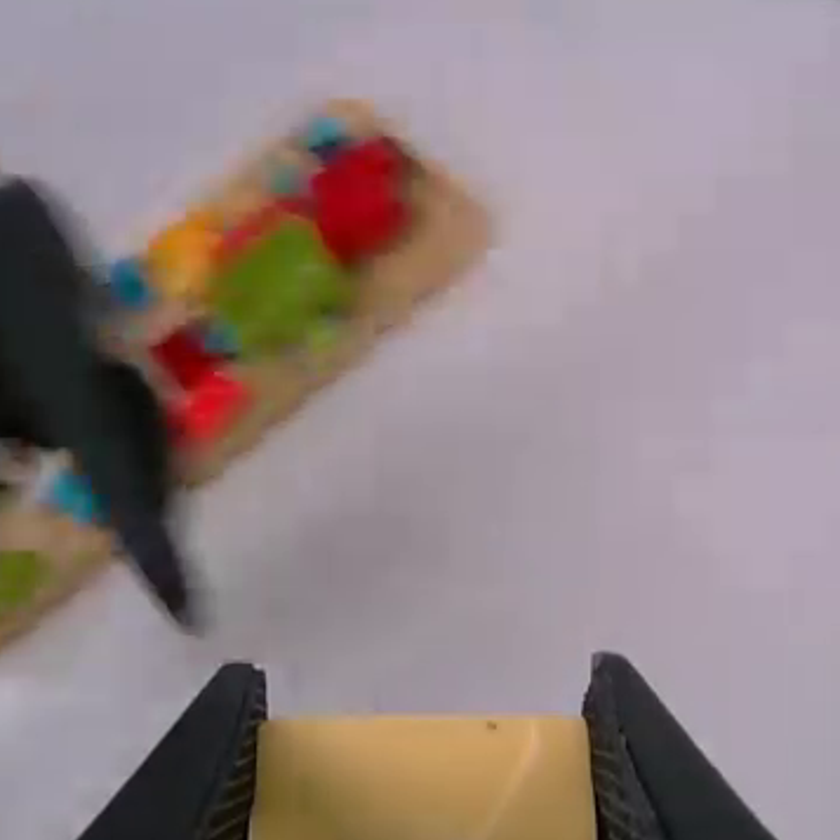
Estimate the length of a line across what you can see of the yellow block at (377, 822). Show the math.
Actual span ~ 3.0 cm
Edge pixels: (252, 822), (594, 822)
Apparent span = 594 - 252 = 342 px
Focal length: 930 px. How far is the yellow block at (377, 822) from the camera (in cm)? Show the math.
Distance from the camera = focal length * actual span / apparent span = 930 * 3.0 / 342 = 8.2 cm
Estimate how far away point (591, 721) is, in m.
0.084
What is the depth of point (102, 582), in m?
0.483
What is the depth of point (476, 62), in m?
0.648
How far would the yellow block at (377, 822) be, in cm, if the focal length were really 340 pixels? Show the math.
Distance from the camera = focal length * actual span / apparent span = 340 * 3.0 / 342 = 3.0 cm
